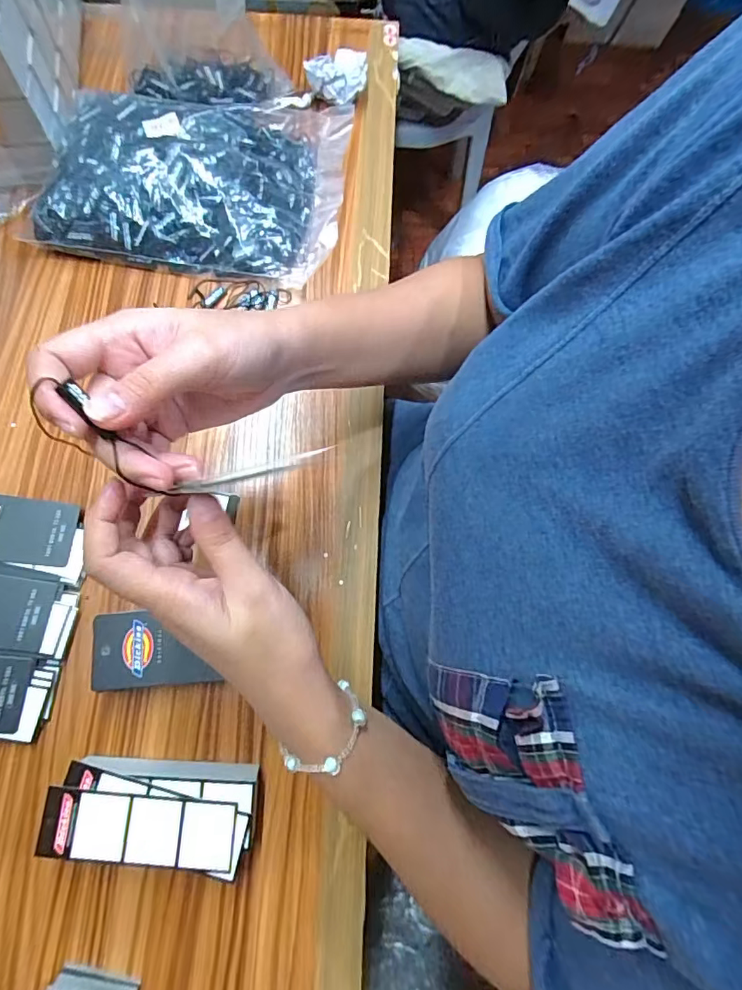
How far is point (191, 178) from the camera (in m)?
0.43
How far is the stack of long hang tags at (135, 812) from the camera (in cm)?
32.3
